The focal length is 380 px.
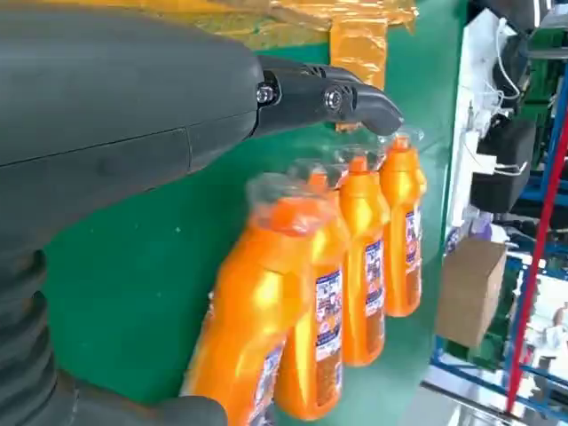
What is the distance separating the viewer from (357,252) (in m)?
0.428

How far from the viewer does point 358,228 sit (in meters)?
0.421

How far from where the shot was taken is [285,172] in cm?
39.3

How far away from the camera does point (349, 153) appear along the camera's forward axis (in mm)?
455

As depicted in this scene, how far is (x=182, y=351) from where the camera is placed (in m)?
0.327

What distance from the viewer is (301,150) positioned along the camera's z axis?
16.30 inches

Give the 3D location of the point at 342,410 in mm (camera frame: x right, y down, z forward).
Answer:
(89, 303, 575)

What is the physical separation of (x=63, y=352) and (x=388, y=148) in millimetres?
431

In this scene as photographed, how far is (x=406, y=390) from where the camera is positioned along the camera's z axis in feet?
2.685

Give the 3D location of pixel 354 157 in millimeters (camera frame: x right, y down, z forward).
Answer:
(84, -66, 447)

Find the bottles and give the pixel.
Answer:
(277, 294)

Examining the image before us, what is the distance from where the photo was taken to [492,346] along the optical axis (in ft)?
7.046
